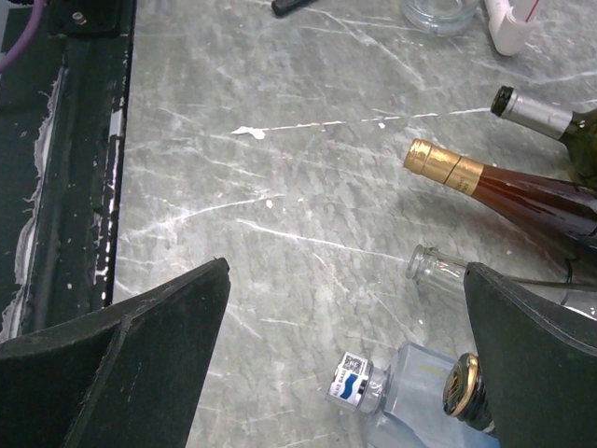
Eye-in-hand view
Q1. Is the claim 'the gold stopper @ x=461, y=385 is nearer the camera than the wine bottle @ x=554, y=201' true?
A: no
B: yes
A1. B

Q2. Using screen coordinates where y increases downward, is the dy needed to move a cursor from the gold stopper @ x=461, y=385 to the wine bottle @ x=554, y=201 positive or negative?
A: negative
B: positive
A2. A

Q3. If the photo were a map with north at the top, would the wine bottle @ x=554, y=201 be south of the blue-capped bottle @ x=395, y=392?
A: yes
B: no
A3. B

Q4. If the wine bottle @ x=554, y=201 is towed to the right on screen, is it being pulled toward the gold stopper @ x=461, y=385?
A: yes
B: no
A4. B

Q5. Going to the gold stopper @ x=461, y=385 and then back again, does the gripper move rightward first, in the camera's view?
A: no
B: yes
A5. B

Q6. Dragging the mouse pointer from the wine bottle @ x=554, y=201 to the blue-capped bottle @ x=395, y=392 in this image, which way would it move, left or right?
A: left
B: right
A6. A

